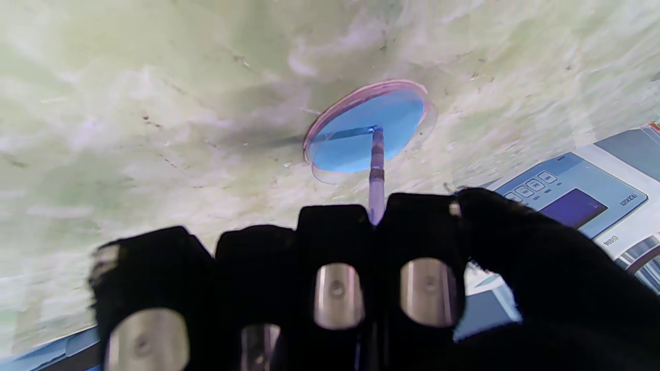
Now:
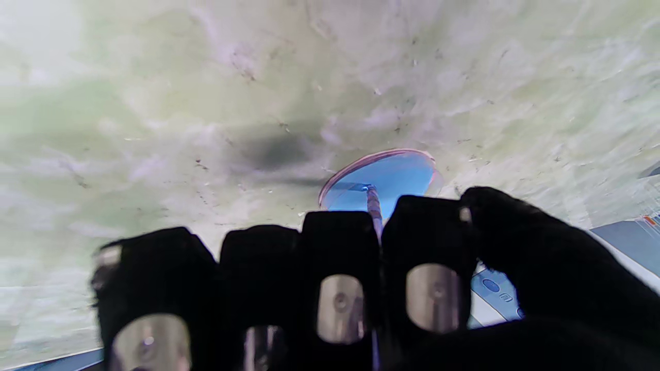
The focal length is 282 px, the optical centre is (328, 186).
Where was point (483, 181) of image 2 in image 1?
[487, 102]
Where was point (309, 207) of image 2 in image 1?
[294, 156]
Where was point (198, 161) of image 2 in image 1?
[145, 117]
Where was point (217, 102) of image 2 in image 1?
[142, 36]
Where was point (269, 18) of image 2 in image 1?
out of view
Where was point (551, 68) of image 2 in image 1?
out of view
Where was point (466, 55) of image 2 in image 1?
out of view
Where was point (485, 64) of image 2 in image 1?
out of view
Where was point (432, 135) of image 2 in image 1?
[425, 51]
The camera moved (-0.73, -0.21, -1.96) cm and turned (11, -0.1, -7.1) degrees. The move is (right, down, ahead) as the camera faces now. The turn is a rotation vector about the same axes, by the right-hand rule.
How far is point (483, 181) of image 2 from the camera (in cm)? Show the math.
Match in image 1: (487, 102)
Lens distortion: small
With the camera's turn undone = (487, 102) rotated by (-11, 0.1, 7.1) degrees = (488, 178)
Parallax in x = 488 - 483 = 5 px, too small to triangulate
Depth by eye ~ 24.3 cm
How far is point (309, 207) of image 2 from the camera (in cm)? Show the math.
Match in image 1: (294, 156)
Lens distortion: small
With the camera's turn undone = (294, 156) rotated by (-11, 0.1, 7.1) degrees = (295, 206)
Parallax in x = 295 - 309 = -14 px
Pixels from centre = 295 - 328 = -33 px
Depth = (focal length * move right - pixels from centre * move ahead) / parallax = (282 * (-0.73) - (-33) * (-1.96)) / (-14) = (-205.86 - 64.68) / (-14) = -270.54 / (-14) = 19.3 cm
